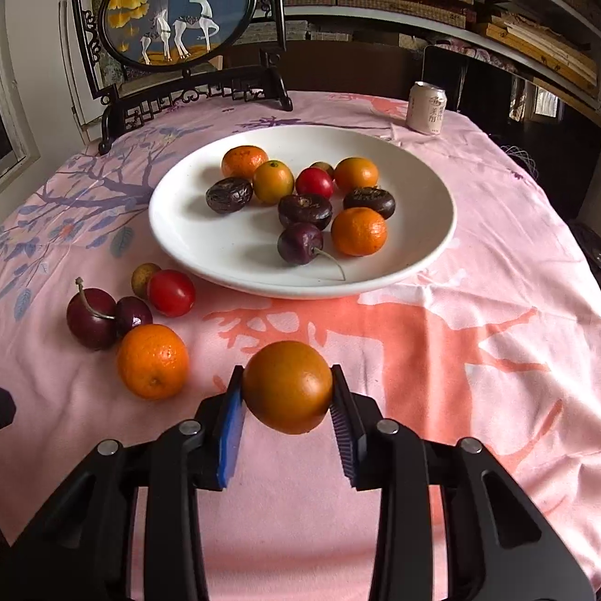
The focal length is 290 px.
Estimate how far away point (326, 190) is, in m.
0.22
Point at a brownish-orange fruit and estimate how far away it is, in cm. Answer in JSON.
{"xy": [288, 386], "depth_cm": 9.8}
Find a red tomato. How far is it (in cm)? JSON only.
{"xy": [171, 292], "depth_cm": 16.3}
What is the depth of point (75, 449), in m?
0.12
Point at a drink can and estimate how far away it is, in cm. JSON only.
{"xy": [428, 107], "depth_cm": 34.2}
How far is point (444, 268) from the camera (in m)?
0.19
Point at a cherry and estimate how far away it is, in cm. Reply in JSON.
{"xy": [134, 315], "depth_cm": 15.3}
